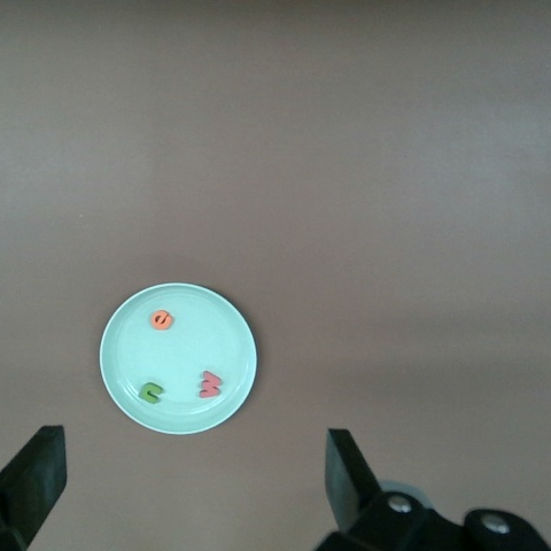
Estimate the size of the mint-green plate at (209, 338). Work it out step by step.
Physical size ≈ 19.8 cm
Edge pixels: (100, 358), (256, 358)
Size in pixels = 256 - 100 = 156 px
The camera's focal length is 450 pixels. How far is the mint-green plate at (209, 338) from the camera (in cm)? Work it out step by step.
Depth = focal length × physical size / size in pixels = 450 × 19.8 / 156 = 57.1 cm
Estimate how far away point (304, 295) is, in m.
0.569
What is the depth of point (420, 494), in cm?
59.7
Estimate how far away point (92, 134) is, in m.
0.552
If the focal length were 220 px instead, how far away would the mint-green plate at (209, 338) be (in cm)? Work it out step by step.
Depth = focal length × physical size / size in pixels = 220 × 19.8 / 156 = 27.9 cm
